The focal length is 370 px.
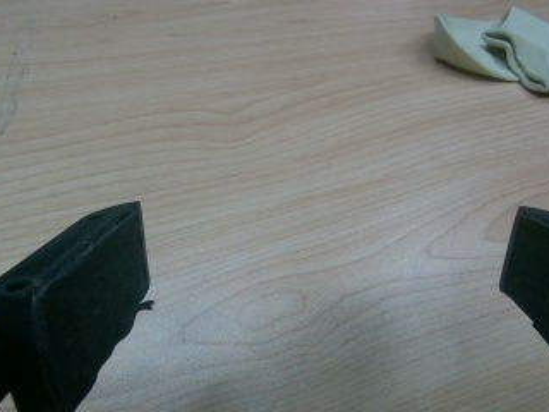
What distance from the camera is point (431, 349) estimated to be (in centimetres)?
12.1

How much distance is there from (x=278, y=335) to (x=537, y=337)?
0.089 meters

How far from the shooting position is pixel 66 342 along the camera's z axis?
62 mm

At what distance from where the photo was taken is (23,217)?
0.162m

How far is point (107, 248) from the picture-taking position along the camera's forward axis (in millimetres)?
73

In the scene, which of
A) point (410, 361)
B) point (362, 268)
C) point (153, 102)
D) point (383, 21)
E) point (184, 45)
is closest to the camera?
point (410, 361)

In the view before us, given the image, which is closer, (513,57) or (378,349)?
(378,349)

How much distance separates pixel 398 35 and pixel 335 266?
0.218 meters

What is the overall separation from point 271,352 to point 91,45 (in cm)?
25.8

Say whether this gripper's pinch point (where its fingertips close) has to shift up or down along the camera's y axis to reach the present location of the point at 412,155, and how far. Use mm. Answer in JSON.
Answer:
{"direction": "up", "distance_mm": 33}

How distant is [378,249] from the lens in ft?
0.485

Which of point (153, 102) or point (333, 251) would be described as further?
point (153, 102)

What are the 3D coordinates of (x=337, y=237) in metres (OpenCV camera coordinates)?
(0.026, 0.013, 0.153)

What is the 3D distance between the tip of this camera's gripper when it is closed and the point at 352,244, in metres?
0.042

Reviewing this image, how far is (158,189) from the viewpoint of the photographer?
0.565 ft

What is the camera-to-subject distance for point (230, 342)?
0.408ft

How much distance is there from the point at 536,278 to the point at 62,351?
0.094 meters

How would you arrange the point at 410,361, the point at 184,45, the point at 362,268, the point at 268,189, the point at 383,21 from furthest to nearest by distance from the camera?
the point at 383,21 → the point at 184,45 → the point at 268,189 → the point at 362,268 → the point at 410,361

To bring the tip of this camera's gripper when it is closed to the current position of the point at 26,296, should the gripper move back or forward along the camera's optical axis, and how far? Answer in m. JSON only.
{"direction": "back", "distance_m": 0.058}

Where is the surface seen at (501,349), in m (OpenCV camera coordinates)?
(0.076, 0.048, 0.120)

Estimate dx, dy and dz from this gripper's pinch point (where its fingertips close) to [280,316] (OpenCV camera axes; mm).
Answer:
(-12, 31, 17)

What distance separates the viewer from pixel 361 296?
0.135 m

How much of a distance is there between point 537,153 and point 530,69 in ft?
0.254

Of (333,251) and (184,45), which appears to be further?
(184,45)

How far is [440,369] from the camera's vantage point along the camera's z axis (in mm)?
117

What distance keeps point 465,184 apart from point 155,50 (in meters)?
0.221

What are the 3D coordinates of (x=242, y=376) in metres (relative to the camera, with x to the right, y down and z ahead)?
(-0.010, 0.054, 0.117)
